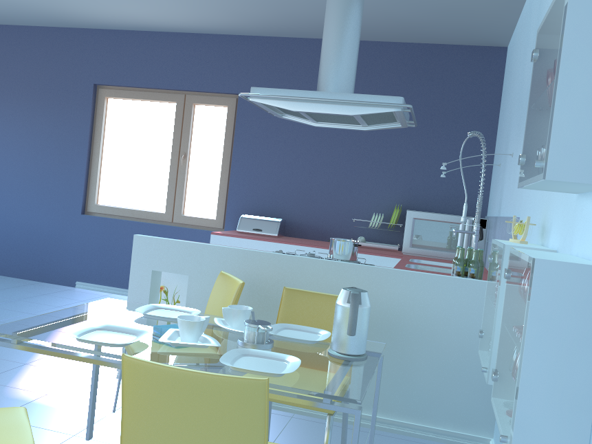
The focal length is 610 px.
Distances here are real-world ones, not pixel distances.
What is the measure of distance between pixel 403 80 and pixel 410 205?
106 centimetres

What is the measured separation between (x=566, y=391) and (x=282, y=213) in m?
4.18

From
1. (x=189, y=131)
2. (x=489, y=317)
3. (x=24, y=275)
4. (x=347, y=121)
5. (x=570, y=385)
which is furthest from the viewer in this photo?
(x=24, y=275)

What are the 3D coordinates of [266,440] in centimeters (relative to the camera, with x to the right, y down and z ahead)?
(-7, 48, 135)

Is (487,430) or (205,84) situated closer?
(487,430)

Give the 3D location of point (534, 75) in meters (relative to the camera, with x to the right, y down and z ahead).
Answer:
(0.65, -0.40, 1.67)

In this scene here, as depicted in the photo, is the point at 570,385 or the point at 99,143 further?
the point at 99,143

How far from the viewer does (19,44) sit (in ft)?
19.7

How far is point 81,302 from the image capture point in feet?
17.3

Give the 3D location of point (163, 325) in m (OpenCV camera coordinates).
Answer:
(-0.47, 0.37, 2.17)

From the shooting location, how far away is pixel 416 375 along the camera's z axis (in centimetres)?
298

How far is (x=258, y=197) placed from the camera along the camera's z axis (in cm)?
545

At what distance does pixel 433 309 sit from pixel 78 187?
4.09m

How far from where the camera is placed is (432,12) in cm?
431

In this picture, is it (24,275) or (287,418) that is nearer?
(287,418)

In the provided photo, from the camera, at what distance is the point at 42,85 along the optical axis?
5.95 meters

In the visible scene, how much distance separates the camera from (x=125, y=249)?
576 centimetres

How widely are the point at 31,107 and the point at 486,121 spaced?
4284 millimetres

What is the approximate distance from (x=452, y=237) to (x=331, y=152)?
1290 millimetres

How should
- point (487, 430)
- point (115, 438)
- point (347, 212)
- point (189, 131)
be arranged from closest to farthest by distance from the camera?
point (115, 438), point (487, 430), point (347, 212), point (189, 131)

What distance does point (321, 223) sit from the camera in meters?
5.32

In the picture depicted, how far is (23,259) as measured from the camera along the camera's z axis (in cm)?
602

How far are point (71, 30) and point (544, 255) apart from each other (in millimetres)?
5535
